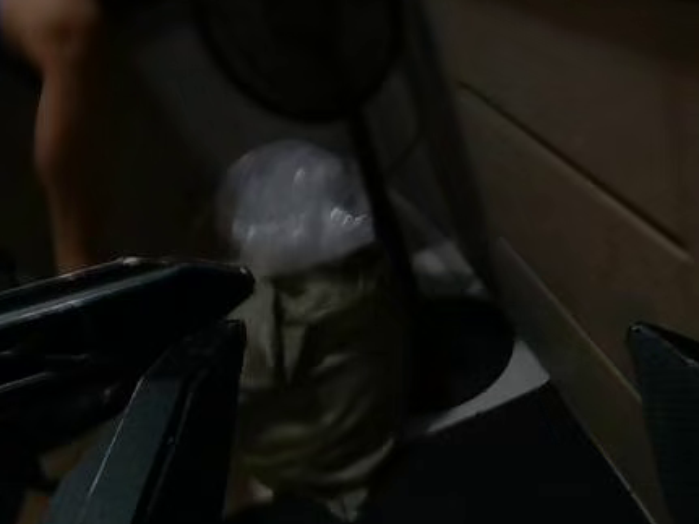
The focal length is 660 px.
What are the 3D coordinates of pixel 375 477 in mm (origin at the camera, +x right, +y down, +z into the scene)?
(41, 332, 1020)

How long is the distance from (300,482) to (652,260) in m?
0.72

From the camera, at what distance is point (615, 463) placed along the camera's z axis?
0.85 meters

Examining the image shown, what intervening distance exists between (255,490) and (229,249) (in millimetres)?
407

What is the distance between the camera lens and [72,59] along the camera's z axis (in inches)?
36.07

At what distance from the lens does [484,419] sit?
1.02m

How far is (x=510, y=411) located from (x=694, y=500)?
0.97 metres

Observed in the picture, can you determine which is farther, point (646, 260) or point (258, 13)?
point (258, 13)

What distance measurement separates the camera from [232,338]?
3.95 inches

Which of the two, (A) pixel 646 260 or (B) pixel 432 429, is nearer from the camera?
(A) pixel 646 260

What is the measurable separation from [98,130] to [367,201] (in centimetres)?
40.4

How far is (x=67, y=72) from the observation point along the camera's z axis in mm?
920

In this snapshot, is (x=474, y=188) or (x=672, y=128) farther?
(x=474, y=188)

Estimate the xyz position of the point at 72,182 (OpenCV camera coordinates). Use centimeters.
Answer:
(-40.5, -11.7, 98.1)

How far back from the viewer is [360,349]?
978mm

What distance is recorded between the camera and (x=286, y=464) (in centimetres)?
102.1

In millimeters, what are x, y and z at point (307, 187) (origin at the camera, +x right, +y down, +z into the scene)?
(-66, -120, 1052)

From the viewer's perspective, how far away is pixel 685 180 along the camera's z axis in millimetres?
366

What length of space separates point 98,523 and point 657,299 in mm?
478

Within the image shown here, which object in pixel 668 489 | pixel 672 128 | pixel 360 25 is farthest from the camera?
pixel 360 25

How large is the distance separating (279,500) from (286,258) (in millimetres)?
400

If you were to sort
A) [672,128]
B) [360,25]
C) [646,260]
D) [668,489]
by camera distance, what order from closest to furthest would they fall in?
[668,489]
[672,128]
[646,260]
[360,25]

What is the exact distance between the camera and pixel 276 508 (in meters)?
1.06
